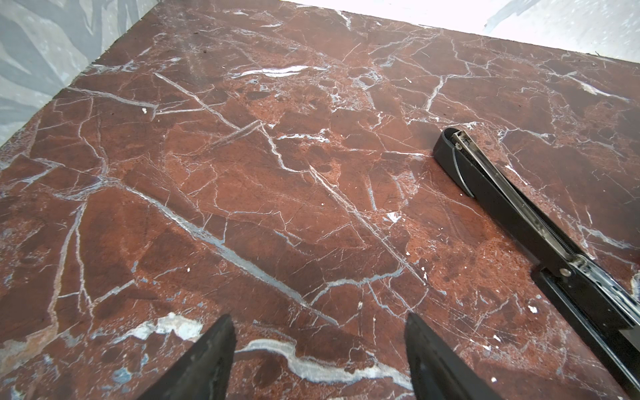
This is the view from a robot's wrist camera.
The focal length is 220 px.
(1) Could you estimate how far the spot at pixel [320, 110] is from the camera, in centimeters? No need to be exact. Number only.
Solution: 27
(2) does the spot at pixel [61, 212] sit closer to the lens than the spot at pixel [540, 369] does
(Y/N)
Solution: N.
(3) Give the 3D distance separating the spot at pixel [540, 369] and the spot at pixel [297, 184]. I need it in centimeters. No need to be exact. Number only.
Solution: 22
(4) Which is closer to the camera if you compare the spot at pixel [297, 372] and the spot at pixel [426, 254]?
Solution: spot at pixel [297, 372]
